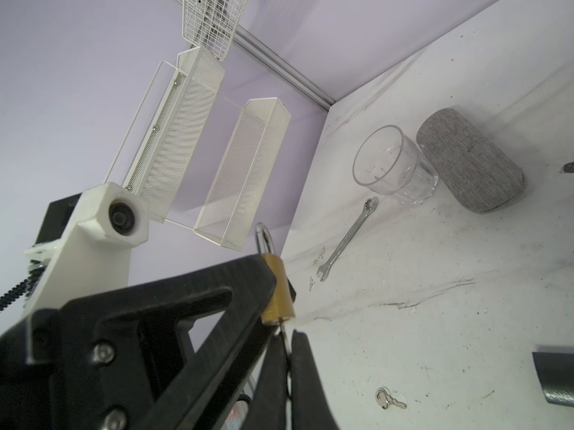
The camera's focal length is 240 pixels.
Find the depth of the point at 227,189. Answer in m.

Roughly 0.603 m.

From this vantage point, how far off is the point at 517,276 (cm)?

Maybe 22.9 cm.

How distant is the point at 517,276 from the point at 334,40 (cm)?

About 55.2 cm.

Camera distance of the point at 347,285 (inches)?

Maybe 16.2 in.

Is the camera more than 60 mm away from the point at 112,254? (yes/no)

Yes.

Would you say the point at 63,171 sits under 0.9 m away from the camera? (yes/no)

Yes.

